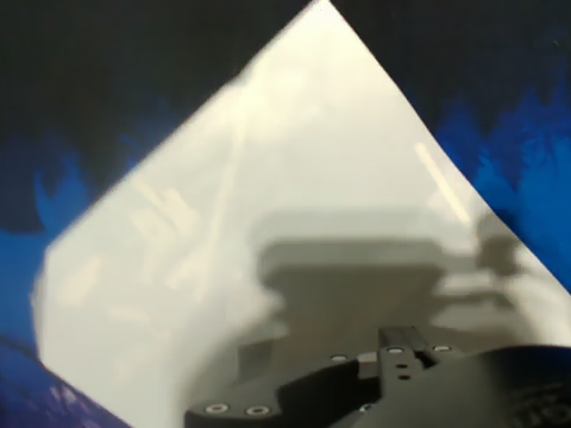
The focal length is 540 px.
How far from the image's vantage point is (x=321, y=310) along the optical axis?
0.930 ft

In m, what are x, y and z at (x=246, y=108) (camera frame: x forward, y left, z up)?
(0.242, 0.017, 0.047)

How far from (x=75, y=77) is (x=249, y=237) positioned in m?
0.118

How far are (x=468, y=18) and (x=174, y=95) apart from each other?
0.516ft

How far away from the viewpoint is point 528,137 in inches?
11.18

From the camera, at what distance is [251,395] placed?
0.114 metres

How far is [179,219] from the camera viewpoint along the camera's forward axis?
255mm

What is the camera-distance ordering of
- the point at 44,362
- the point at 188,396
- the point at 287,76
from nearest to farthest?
the point at 287,76
the point at 44,362
the point at 188,396

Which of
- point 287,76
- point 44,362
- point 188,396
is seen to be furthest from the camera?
point 188,396

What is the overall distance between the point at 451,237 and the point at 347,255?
0.058 meters

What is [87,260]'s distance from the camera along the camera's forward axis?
0.830 feet

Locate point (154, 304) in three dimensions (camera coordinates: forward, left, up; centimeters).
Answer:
(26.6, 6.4, -4.4)

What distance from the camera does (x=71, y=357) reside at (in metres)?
0.265

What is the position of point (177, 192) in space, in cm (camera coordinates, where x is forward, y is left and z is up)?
(25.0, 4.9, 1.0)

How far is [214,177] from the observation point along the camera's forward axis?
251mm

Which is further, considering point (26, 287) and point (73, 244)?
point (26, 287)

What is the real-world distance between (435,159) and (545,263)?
8.6 centimetres

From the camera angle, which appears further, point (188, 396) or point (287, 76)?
point (188, 396)

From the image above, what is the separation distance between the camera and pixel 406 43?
0.278 meters

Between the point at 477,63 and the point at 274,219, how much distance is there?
135 mm

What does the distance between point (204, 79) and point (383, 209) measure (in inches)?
4.49

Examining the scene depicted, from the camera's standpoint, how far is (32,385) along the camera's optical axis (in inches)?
11.36
